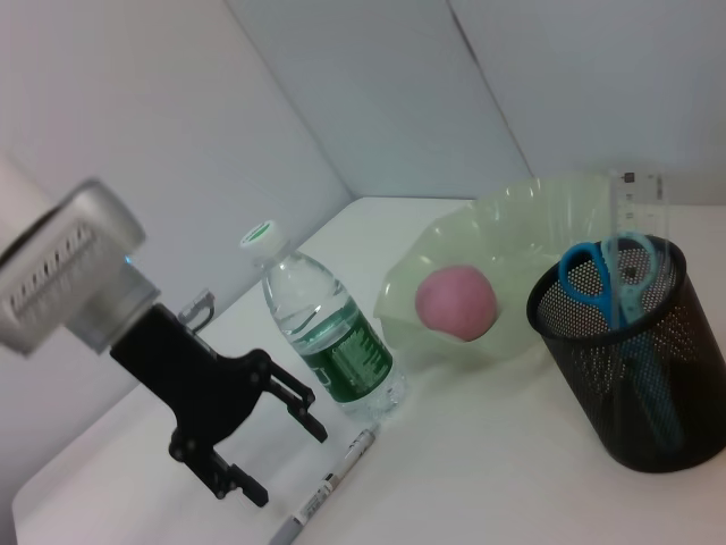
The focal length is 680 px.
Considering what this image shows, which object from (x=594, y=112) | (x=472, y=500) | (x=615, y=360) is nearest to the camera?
(x=615, y=360)

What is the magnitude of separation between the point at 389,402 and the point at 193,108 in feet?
1.74

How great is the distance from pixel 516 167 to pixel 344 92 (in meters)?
0.26

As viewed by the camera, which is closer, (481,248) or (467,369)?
(467,369)

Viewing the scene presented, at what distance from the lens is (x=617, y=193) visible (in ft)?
1.19

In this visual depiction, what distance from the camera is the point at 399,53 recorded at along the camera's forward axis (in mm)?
699

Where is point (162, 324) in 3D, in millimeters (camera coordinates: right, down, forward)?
(-131, 31, 436)

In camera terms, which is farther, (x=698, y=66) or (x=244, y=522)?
(x=244, y=522)

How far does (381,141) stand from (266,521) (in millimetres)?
486

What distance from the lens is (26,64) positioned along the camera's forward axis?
2.595 feet

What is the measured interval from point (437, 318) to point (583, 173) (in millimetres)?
204

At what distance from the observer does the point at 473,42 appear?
61.1cm

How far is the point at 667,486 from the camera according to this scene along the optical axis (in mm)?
366

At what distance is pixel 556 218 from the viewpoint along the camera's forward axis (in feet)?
1.94

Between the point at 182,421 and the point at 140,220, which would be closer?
the point at 182,421

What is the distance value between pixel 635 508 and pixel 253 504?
30.3 cm

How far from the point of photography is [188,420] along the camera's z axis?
45.1cm

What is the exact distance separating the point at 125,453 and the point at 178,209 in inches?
12.49

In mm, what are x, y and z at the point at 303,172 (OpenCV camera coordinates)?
(-96, -146, 981)

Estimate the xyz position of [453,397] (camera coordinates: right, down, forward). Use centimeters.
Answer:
(6.2, 9.3, 52.0)

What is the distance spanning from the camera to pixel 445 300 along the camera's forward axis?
1.751ft

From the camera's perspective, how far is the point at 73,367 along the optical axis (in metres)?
0.86

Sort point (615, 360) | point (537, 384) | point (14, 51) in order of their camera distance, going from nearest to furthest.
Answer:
point (615, 360)
point (537, 384)
point (14, 51)
